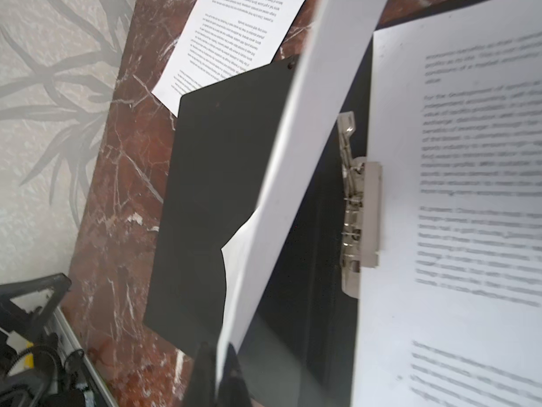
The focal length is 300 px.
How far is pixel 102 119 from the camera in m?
0.638

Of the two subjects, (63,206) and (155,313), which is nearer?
(155,313)

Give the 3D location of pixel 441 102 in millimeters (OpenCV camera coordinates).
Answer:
(110, -64, 221)

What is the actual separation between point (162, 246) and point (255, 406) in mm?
206

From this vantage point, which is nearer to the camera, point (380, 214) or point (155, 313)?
point (380, 214)

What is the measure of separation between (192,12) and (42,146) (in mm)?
422

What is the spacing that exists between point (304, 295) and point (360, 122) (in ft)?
0.455

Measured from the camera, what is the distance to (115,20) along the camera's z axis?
0.617m

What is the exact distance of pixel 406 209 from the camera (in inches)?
8.87

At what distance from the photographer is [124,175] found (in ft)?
1.583

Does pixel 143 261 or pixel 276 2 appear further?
pixel 143 261

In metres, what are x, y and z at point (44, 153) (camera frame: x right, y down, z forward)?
(-0.489, -0.099, 0.560)

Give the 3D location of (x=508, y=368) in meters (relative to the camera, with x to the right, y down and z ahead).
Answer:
(0.121, 0.080, 0.191)

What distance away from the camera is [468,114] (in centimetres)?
21.3

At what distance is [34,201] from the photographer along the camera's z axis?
0.564 m

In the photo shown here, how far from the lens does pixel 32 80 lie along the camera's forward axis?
518 millimetres

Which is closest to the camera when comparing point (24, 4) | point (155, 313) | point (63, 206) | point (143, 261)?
point (155, 313)

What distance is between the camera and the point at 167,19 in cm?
47.7

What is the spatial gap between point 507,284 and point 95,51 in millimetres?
754

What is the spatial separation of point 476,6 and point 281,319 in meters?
0.253

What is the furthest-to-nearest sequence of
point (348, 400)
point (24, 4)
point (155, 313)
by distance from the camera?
1. point (24, 4)
2. point (155, 313)
3. point (348, 400)

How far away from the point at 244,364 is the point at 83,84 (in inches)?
24.96

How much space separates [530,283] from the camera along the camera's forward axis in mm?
191
